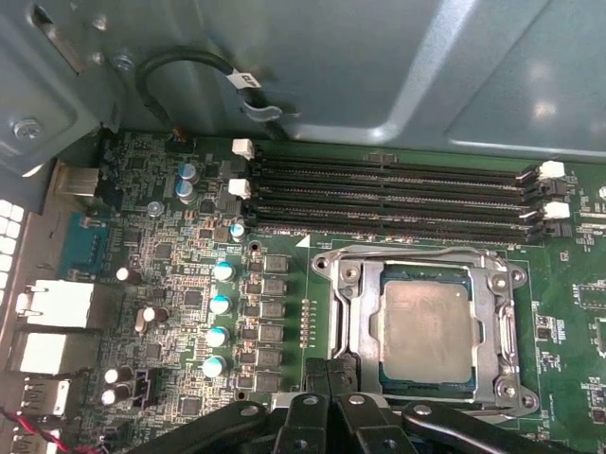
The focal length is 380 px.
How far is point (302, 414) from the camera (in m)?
0.102
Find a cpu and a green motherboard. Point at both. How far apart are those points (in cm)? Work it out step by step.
Cpu: pixel (425, 326), depth ≈ 16.4 cm
Green motherboard: pixel (180, 284), depth ≈ 17.3 cm
Gap across the image ≈ 11.2 cm
Depth gap = 17.3 − 16.4 = 0.9 cm
Distance = √(gap across the image² + depth gap²) = √(11.2² + 0.9²) = 11.2 cm
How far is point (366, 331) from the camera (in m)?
0.164
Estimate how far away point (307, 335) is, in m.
0.169
